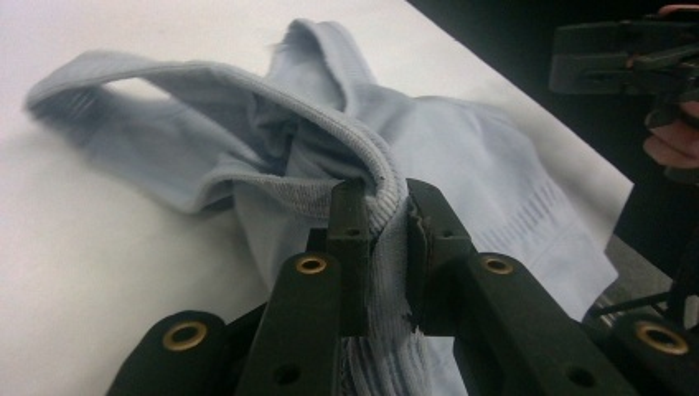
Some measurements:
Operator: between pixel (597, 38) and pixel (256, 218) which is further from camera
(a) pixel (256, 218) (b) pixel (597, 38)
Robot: (b)
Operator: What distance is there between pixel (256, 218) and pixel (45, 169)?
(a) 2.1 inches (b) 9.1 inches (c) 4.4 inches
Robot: (c)
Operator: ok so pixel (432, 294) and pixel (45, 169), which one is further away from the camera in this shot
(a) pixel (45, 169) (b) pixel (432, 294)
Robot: (a)
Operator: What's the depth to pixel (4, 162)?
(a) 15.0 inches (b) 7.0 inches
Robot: (b)
